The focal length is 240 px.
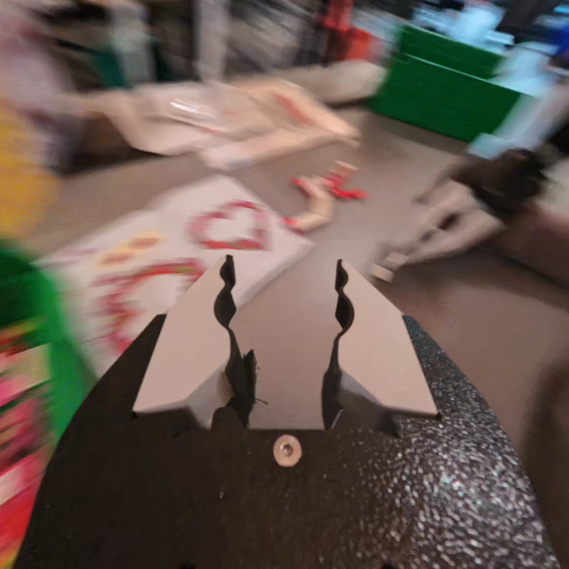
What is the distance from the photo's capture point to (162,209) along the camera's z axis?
0.299 m

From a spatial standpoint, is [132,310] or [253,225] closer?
[132,310]

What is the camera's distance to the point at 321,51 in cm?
205.1

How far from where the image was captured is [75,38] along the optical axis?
1.737 meters

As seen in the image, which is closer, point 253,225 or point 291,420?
point 291,420

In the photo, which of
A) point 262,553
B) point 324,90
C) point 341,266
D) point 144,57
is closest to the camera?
point 262,553

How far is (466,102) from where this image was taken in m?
0.467

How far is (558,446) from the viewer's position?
0.218m

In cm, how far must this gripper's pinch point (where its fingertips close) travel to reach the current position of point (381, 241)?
23.8

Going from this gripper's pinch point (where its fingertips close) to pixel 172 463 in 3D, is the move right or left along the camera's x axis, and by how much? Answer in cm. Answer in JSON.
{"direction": "left", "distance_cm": 2.3}

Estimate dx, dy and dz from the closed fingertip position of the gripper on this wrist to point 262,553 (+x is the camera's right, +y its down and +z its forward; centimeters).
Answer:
(-0.4, 5.8, -11.4)

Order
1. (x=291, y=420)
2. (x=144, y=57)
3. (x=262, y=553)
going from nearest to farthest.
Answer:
(x=262, y=553)
(x=291, y=420)
(x=144, y=57)

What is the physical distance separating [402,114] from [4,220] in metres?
0.677

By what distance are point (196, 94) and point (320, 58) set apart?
2.360 metres

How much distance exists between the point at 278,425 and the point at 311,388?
0.043m

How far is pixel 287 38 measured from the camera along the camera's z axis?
2.783 meters

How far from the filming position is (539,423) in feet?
0.817

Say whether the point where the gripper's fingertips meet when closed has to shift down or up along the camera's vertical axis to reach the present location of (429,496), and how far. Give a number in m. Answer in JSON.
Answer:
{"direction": "down", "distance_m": 0.054}

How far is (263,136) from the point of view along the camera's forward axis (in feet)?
1.362

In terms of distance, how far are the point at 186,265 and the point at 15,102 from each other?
0.243m

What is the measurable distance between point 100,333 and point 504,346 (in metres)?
0.442

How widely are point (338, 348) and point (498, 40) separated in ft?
7.492

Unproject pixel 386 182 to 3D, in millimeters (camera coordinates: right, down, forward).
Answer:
(176, -176, 411)

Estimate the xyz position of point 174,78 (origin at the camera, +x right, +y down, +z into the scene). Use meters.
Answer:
(-0.787, -1.465, 1.702)

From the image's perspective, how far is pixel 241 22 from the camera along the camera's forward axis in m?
2.795

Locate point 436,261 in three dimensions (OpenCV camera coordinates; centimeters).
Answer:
(21.5, -3.3, 33.9)

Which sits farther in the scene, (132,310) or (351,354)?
(132,310)
